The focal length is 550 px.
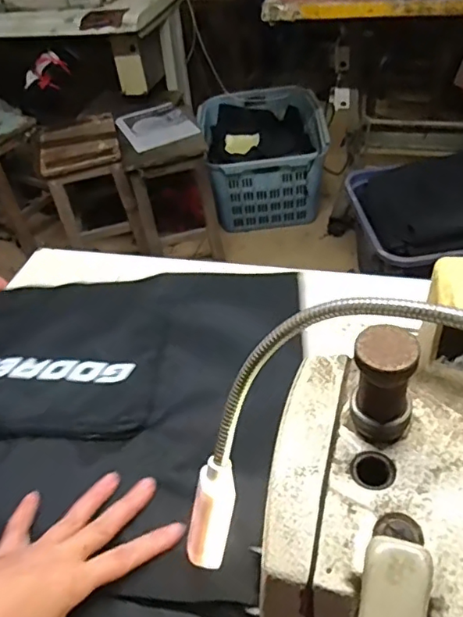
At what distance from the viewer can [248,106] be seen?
6.581 feet

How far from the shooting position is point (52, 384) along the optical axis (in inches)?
18.93

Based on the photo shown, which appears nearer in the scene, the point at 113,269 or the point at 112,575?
the point at 112,575

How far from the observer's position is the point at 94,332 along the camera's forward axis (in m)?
0.53

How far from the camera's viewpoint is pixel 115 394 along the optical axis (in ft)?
1.55

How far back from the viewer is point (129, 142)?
148.6 centimetres

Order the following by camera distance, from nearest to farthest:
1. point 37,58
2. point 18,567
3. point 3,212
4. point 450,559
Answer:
point 450,559, point 18,567, point 37,58, point 3,212

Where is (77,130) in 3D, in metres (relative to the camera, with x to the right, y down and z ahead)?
(-0.455, -0.525, 1.594)

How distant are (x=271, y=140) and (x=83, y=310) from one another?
64.21 inches

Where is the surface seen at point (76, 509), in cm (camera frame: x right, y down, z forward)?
(-11.1, 14.3, 39.1)

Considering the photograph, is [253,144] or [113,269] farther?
[253,144]

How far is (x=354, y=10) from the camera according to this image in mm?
1296

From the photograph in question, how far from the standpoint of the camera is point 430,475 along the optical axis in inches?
5.67

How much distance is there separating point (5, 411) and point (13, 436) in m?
0.03

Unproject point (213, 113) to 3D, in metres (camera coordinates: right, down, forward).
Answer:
(-0.066, -0.701, 1.954)

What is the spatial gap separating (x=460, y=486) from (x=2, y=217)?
2.02 metres

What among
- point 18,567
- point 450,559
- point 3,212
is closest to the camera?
point 450,559

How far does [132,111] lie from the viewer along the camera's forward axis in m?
1.60

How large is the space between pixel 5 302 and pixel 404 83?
220.8 cm

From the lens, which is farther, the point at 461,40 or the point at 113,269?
the point at 461,40

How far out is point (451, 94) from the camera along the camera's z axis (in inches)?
83.58

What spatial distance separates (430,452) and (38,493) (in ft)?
1.14

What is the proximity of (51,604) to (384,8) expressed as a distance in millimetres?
1386
